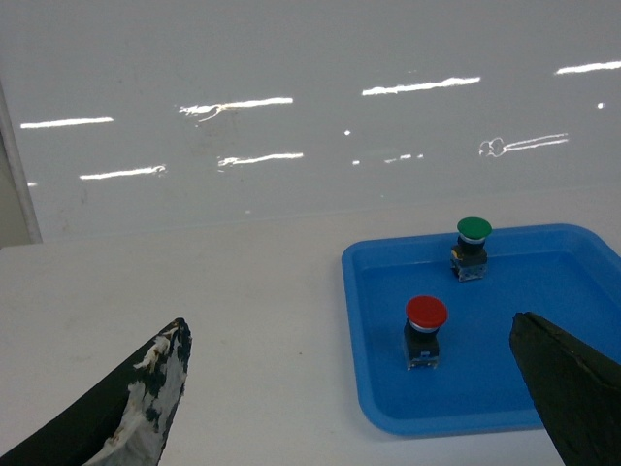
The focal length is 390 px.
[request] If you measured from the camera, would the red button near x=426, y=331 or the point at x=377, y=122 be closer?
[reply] red button near x=426, y=331
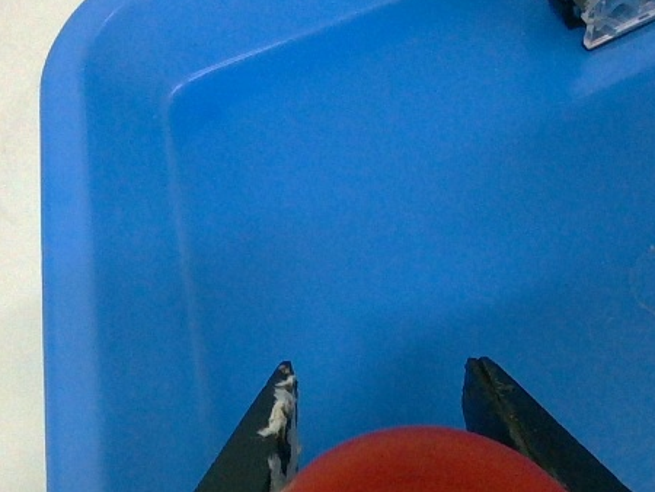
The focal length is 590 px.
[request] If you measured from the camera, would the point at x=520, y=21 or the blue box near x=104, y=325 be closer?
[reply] blue box near x=104, y=325
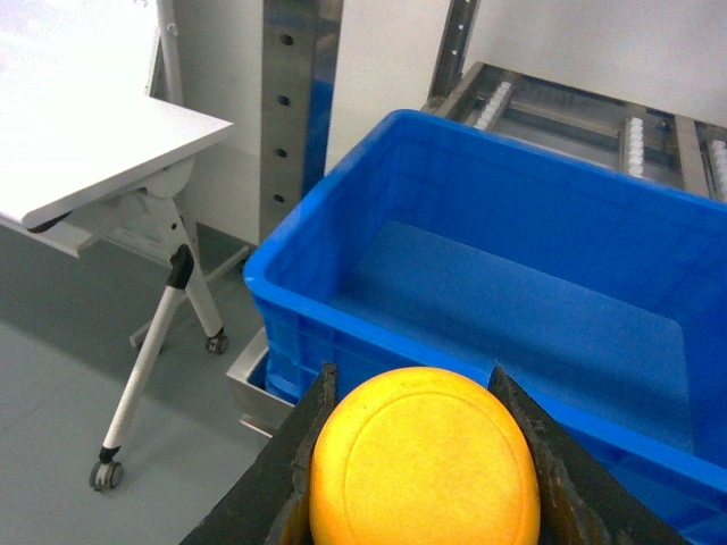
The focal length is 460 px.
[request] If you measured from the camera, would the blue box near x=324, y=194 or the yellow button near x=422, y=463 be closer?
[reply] yellow button
